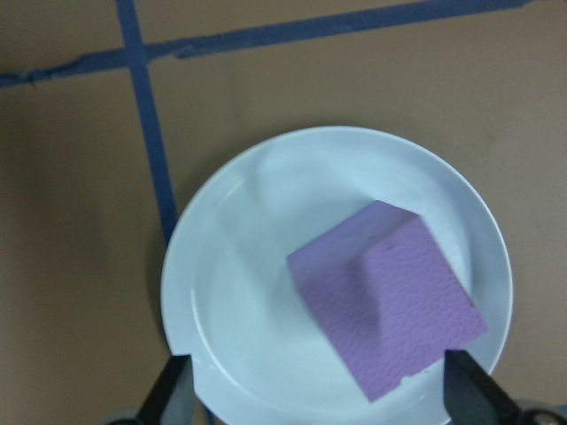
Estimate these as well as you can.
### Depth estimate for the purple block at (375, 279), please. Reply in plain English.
Its depth is about 17.7 cm.

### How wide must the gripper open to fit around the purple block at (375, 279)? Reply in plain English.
Around 6.1 cm, I'd say.

